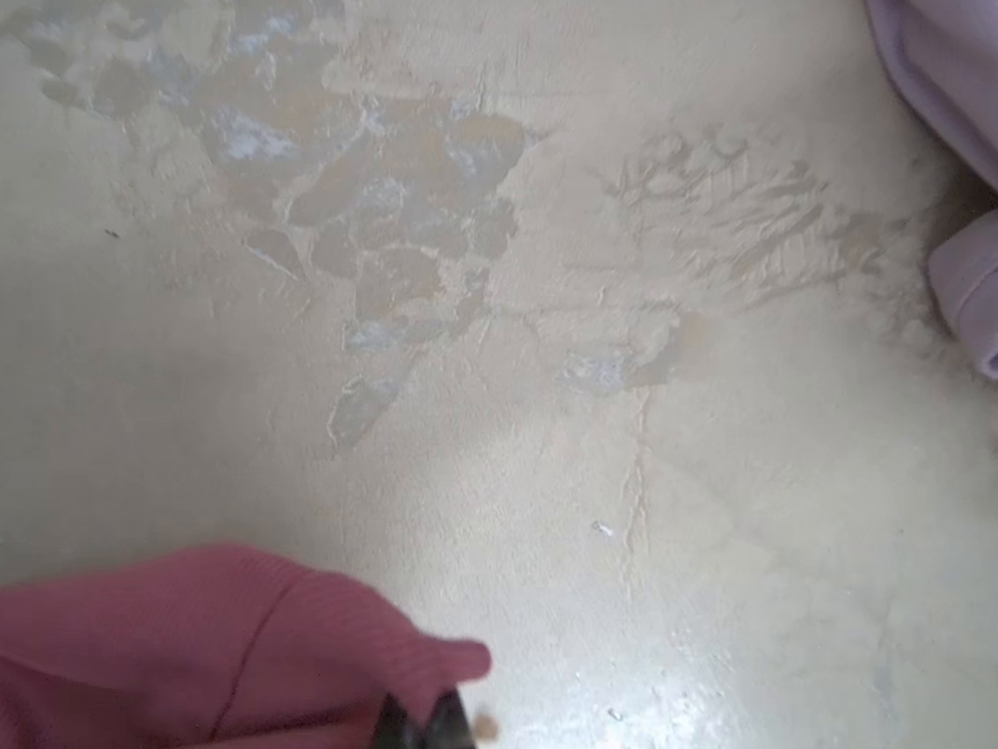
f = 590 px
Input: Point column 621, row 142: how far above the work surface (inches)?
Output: Its height is 0.0 inches.
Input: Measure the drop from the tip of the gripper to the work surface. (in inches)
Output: I'd estimate 3.6 inches.
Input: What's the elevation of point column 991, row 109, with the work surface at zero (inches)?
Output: It's 1.4 inches up.
